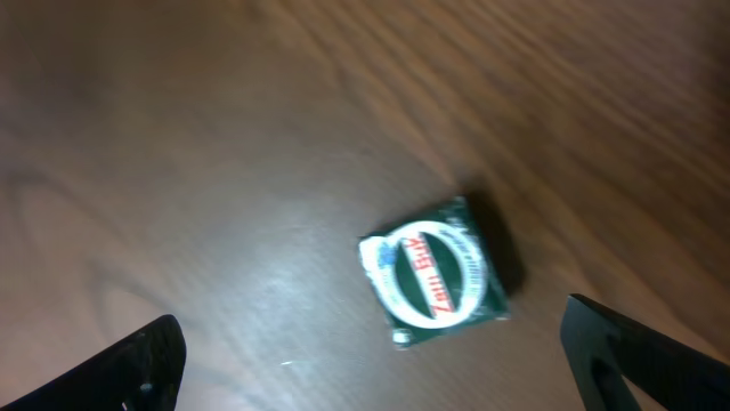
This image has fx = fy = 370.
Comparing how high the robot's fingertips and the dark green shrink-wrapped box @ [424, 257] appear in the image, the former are lower.
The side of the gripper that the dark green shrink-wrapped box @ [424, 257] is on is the right.
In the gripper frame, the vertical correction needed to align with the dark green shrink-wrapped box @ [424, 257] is 0.03 metres down.
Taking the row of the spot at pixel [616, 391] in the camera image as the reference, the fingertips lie above it.
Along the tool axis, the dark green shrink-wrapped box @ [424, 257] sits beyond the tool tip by 0.09 metres.
